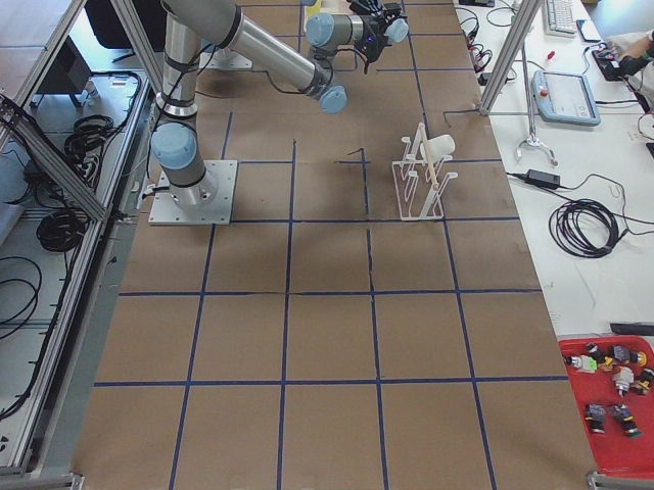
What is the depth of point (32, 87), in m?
1.505
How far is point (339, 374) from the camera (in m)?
0.953
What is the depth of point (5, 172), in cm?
212.4
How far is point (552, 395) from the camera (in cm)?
92.0
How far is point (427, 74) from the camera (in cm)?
152.0
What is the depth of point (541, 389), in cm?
92.9
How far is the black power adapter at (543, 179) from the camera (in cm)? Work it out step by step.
Endpoints: (526, 175), (560, 183)
Actual size ≈ 11.8 cm
Size in pixels = √((560 - 526)² + (183 - 175)²) = 35 px
Focal length ≈ 380 px
Distance = focal length × actual size / size in pixels = 380 × 11.8 / 35 = 128.1 cm
